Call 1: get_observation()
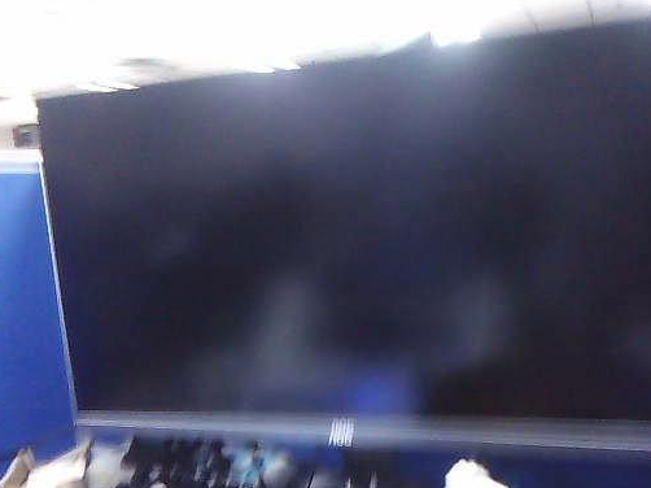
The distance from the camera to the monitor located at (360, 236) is 55.5 centimeters.
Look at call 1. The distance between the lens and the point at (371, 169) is 54.5 centimeters.
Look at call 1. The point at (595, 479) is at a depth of 62.0 centimeters.
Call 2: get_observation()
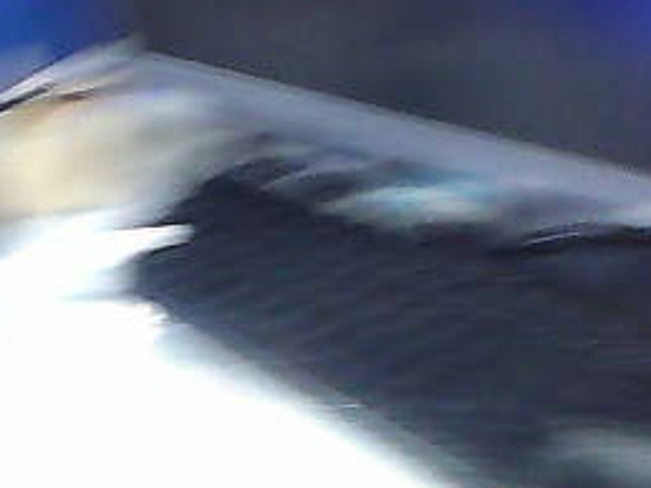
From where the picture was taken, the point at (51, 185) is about 72.9 centimeters away.
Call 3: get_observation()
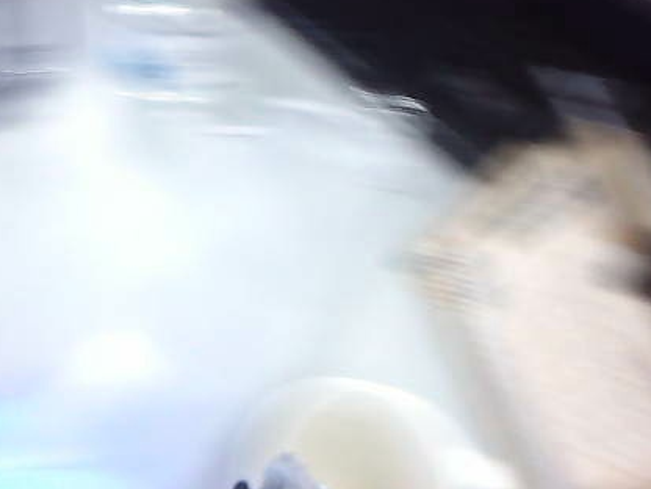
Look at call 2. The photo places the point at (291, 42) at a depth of 51.8 centimeters.
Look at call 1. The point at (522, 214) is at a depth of 51.0 centimeters.
